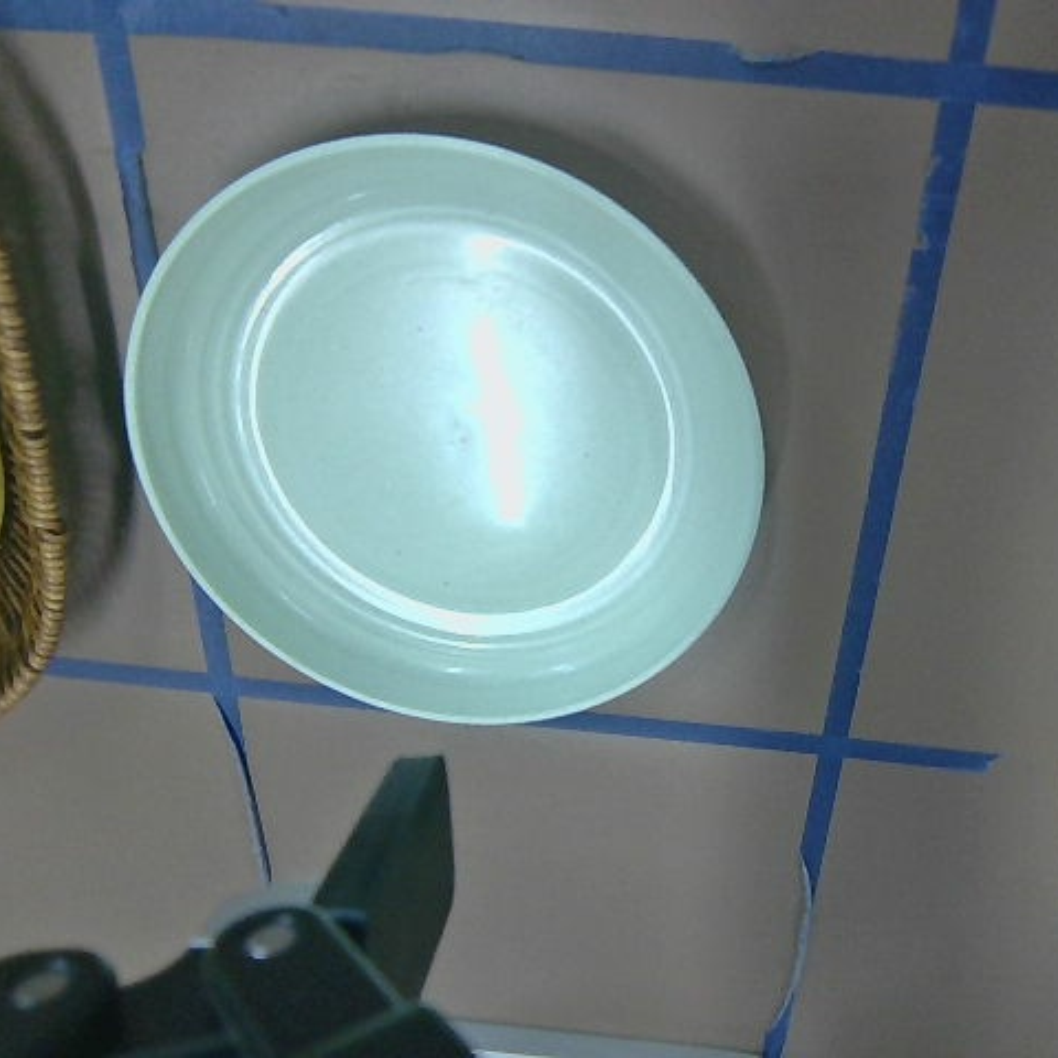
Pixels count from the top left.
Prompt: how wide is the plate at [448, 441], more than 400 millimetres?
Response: no

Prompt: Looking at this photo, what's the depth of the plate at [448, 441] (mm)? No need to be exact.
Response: 334

